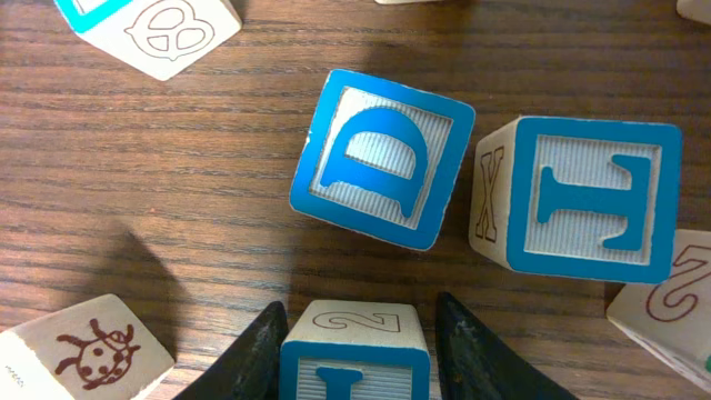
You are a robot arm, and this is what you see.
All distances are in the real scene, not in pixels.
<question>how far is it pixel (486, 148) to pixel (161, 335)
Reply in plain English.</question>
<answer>The actual distance between pixel (486, 148) and pixel (161, 335) is close to 10.5 centimeters.</answer>
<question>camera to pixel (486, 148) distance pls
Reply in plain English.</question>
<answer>In camera coordinates, pixel (486, 148) has a depth of 8.7 centimeters.</answer>
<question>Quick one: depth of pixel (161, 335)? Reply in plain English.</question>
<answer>Looking through the camera, pixel (161, 335) is about 10.6 centimeters away.</answer>
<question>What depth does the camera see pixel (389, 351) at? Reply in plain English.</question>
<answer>The scene depth at pixel (389, 351) is 7.0 centimeters.</answer>
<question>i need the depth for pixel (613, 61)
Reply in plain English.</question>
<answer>The depth of pixel (613, 61) is 9.6 centimeters.</answer>
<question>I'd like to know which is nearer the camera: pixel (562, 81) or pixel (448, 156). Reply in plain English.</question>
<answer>Between pixel (562, 81) and pixel (448, 156), the one that comes first in depth is pixel (448, 156).</answer>
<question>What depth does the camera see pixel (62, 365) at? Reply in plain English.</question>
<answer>The depth of pixel (62, 365) is 8.0 centimeters.</answer>
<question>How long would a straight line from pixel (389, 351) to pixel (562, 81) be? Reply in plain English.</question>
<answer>The segment joining pixel (389, 351) and pixel (562, 81) has a length of 8.4 centimeters.</answer>
